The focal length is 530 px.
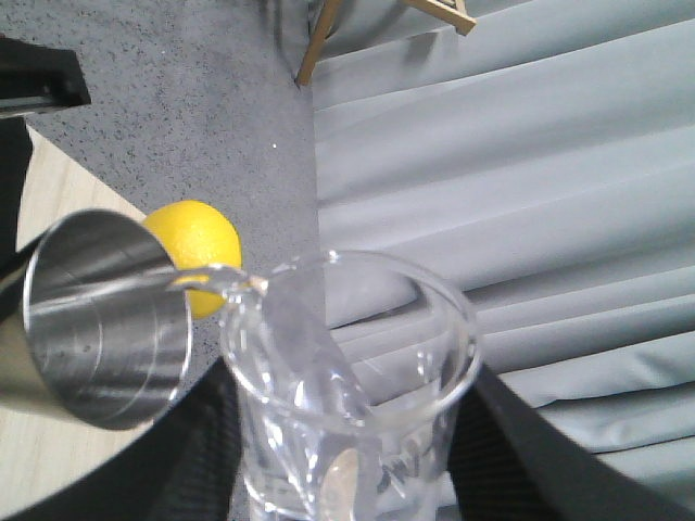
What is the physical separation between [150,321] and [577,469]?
0.315ft

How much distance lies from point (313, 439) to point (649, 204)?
2.043 feet

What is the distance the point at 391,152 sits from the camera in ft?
2.532

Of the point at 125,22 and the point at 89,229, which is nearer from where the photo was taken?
the point at 89,229

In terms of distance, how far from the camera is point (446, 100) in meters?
0.763

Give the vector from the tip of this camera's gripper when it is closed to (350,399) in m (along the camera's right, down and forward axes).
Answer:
(-0.001, 0.006, 0.015)

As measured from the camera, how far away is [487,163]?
74.6 cm

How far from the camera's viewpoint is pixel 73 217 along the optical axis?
105 millimetres

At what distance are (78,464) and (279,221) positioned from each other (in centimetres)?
38.9

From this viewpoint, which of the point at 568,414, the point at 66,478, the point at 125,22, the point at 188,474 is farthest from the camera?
the point at 568,414

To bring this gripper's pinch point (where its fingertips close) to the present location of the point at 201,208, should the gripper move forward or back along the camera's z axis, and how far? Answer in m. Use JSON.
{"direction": "forward", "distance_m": 0.206}

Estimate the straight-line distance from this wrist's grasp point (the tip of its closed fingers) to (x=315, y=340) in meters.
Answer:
0.015

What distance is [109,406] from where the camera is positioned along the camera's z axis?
0.111 meters

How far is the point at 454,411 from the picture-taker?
0.347ft

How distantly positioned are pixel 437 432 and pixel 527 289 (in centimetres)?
57.9

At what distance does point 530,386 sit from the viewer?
54.0 centimetres

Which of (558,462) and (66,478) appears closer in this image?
(558,462)

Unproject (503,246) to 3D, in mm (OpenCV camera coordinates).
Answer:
(183, -3, 639)

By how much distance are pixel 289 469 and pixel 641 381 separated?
0.524m

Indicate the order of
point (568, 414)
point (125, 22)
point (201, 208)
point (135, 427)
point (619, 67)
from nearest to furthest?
point (135, 427)
point (201, 208)
point (125, 22)
point (568, 414)
point (619, 67)

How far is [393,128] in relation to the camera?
78.3 cm

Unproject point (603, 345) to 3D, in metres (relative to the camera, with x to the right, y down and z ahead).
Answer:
(0.260, 0.100, 0.553)

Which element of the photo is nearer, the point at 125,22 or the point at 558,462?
the point at 558,462

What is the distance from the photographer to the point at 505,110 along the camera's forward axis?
72.8 cm

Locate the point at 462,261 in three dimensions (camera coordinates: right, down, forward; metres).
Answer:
(0.136, 0.015, 0.651)

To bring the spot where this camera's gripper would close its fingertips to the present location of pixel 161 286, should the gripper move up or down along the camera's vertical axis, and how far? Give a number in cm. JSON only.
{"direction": "up", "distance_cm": 2.3}

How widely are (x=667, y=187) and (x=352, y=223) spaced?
15.26 inches
